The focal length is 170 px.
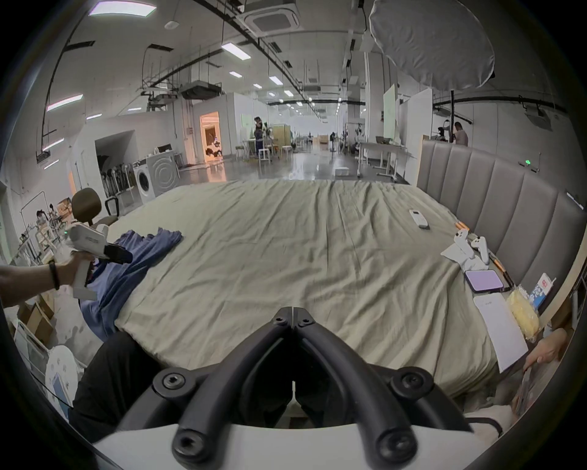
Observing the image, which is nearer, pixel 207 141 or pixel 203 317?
pixel 203 317

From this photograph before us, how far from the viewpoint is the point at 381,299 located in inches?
12.08

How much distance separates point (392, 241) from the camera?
1.553 feet

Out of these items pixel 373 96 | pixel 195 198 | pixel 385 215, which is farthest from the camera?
pixel 373 96

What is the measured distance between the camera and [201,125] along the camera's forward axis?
5848mm

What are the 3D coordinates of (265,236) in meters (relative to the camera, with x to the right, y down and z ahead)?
(-0.087, 0.004, 0.524)

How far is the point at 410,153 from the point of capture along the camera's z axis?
8.306ft

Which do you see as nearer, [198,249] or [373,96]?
[198,249]

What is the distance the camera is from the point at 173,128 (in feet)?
17.497

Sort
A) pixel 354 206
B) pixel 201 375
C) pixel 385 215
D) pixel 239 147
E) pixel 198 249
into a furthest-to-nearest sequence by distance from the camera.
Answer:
pixel 239 147 → pixel 354 206 → pixel 385 215 → pixel 198 249 → pixel 201 375

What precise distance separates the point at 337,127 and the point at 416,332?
25.033 feet

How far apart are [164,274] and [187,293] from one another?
121 mm

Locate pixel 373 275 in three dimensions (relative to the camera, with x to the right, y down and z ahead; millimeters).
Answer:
(182, 93, 365)

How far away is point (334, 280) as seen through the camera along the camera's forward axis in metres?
0.363

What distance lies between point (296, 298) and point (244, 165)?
5.297 meters

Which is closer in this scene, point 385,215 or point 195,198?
point 385,215

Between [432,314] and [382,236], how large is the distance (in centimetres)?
29.6

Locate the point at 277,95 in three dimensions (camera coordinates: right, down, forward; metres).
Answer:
(-0.696, -5.940, 5.848)

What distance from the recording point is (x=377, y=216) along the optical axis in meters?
0.610

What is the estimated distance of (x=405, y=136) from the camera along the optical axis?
8.837 ft

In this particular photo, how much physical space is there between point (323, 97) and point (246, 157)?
4.182 metres

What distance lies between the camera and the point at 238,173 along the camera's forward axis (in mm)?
3968

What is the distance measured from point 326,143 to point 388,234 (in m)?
6.903
